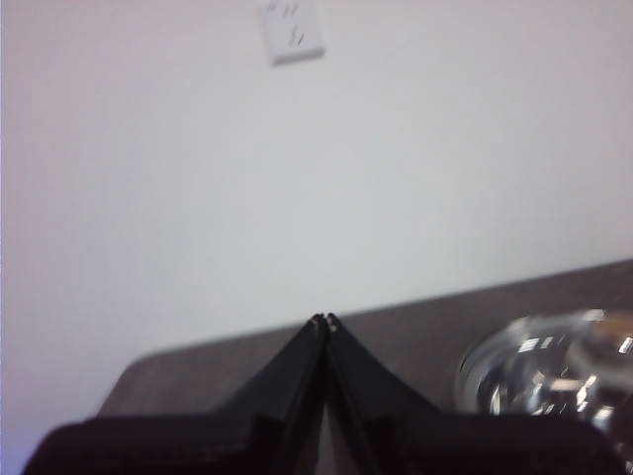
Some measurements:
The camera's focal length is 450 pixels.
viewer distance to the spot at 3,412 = 85 centimetres
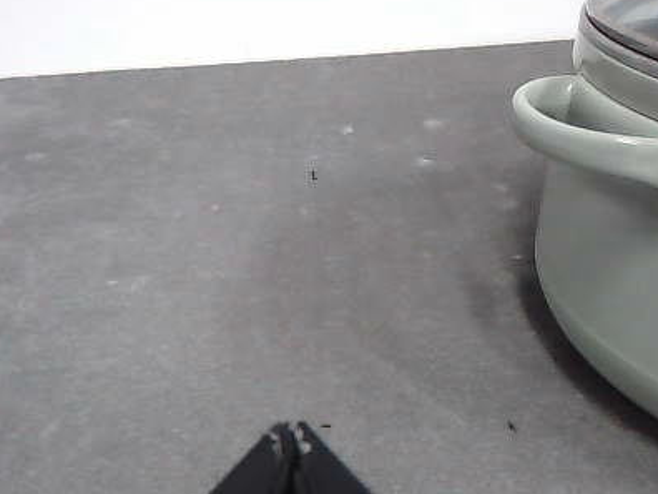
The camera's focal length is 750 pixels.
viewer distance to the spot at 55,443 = 30 centimetres
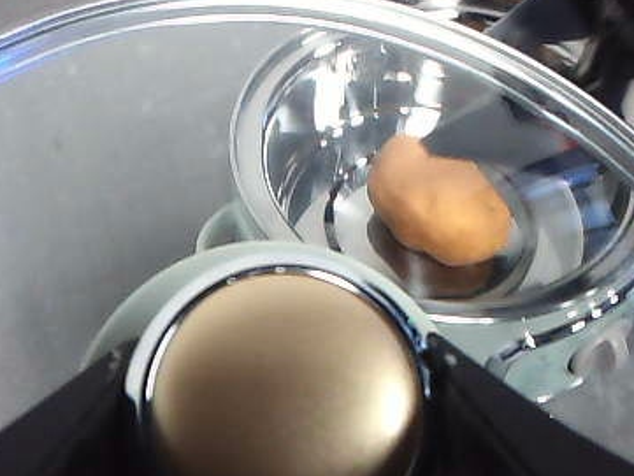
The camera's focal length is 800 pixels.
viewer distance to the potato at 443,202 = 46 centimetres
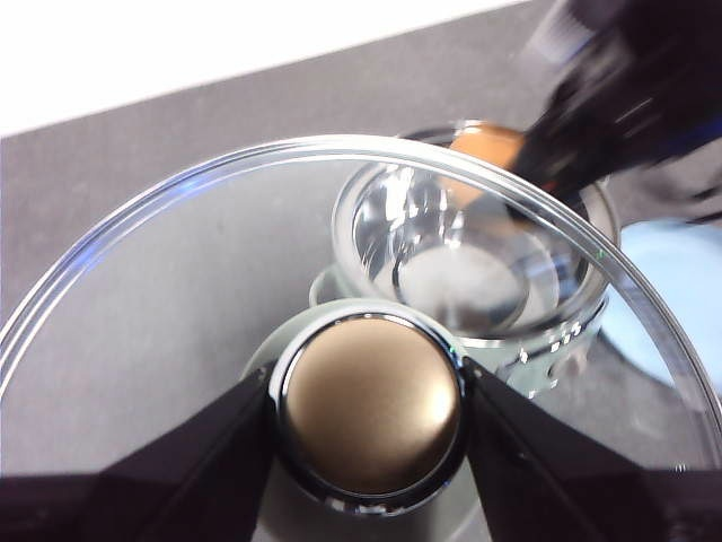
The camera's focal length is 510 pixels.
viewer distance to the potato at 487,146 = 49 centimetres
